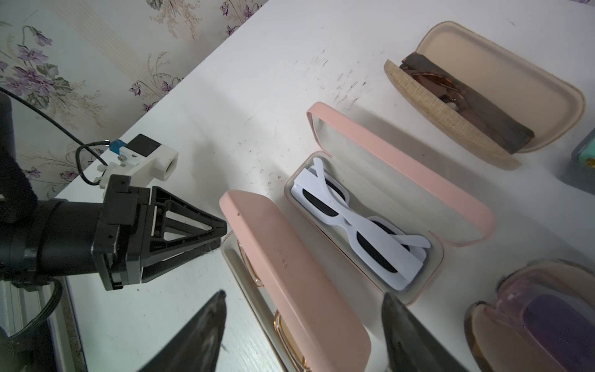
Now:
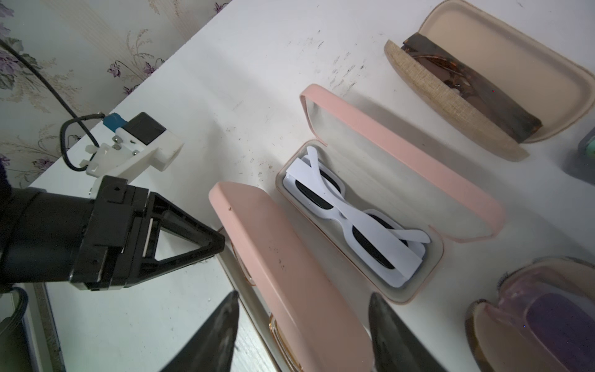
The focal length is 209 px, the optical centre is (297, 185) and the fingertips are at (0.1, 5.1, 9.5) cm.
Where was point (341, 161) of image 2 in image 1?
[346, 171]
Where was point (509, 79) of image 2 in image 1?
[502, 93]
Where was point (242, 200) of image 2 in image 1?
[250, 206]
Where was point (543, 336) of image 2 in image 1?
[539, 335]
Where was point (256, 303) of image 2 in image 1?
[261, 303]
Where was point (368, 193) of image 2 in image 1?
[371, 201]
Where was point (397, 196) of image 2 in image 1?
[398, 203]
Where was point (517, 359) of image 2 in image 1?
[515, 357]
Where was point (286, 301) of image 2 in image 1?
[292, 297]
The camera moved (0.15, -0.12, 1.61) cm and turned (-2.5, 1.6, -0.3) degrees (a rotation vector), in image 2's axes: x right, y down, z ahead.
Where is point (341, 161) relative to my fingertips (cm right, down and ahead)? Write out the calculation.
Match in image 1: (346, 171)
Lens distortion: small
Without the rotation = (346, 171) rotated by (2.5, -1.6, 0.3) degrees = (340, 162)
Shift in x = 340 - 341 = -1 px, too small to triangulate
Estimated depth ≈ 22.2 cm
Right of the camera ≈ 4.7 cm
Down from the camera ≈ -2.4 cm
From the fingertips = (right, down, depth) - fingertips = (4.7, -2.4, 22.2) - (0.1, 5.1, 9.5) = (4.6, -7.5, 12.7) cm
Between the fingers? no
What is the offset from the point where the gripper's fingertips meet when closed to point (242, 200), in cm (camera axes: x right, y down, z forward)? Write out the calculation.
Match in image 1: (250, 206)
Lens distortion: small
Without the rotation = (250, 206) rotated by (2.5, -1.6, 0.3) degrees = (244, 197)
Shift in y = 197 - 200 = -3 px, too small to triangulate
Estimated depth ≈ 17.7 cm
Right of the camera = (x - centre x) · depth / focal length = (242 - 297) · 17.7 / 209 = -4.7 cm
Down from the camera = (y - centre y) · depth / focal length = (200 - 185) · 17.7 / 209 = 1.3 cm
From the fingertips = (right, down, depth) - fingertips = (-4.7, 1.3, 17.7) - (0.1, 5.1, 9.5) = (-4.8, -3.8, 8.2) cm
Between the fingers? no
